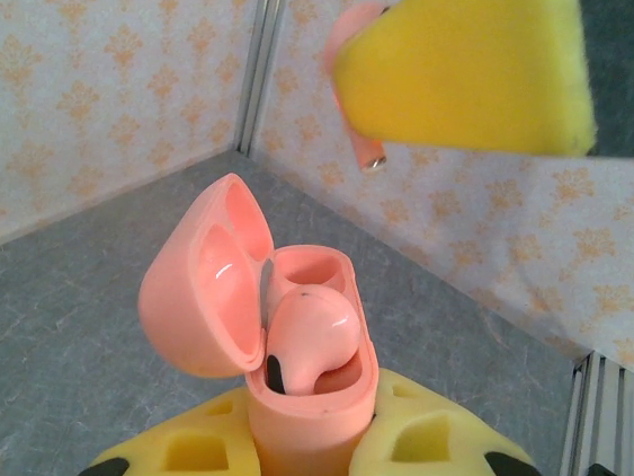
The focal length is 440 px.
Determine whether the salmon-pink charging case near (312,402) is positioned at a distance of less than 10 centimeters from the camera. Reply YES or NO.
YES.
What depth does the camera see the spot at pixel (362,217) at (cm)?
84.6
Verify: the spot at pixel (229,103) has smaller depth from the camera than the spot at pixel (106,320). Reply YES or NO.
NO.
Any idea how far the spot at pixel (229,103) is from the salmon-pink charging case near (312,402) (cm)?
82.5
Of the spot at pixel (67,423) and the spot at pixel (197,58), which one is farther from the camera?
spot at pixel (197,58)
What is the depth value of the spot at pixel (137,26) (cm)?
57.5
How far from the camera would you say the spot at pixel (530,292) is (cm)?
73.6
